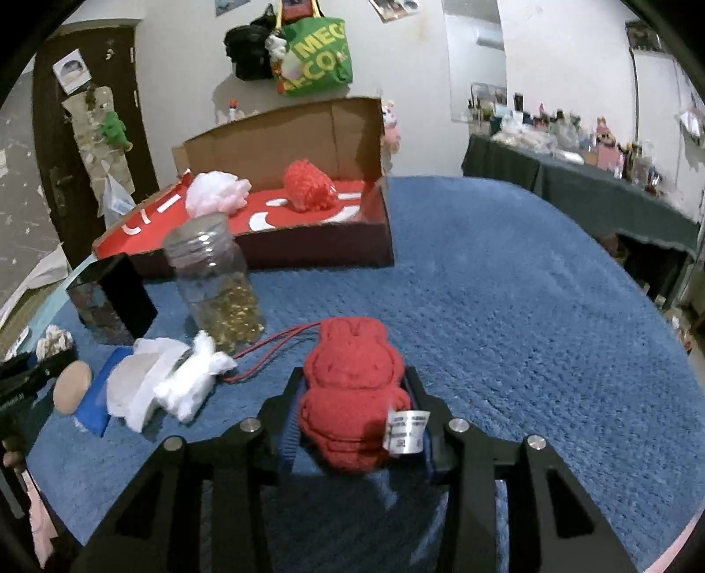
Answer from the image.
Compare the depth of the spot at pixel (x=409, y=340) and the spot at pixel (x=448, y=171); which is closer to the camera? the spot at pixel (x=409, y=340)
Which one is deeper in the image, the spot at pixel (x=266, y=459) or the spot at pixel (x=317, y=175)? the spot at pixel (x=317, y=175)
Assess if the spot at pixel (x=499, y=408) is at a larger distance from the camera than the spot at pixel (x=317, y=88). no
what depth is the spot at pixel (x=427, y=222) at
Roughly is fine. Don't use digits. eleven inches
